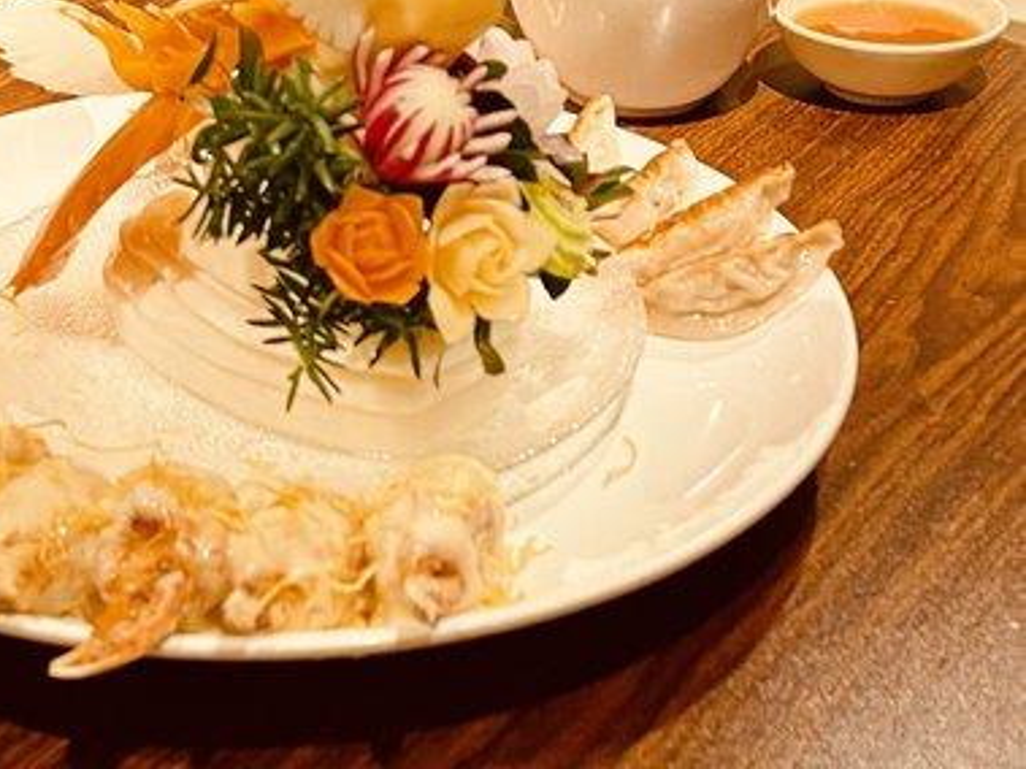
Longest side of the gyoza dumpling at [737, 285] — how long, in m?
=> 0.084 metres.
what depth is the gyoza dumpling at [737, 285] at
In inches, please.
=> 41.0 inches.
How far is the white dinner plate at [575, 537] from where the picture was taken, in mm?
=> 943 millimetres.
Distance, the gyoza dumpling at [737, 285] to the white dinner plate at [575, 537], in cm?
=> 15.4 centimetres.
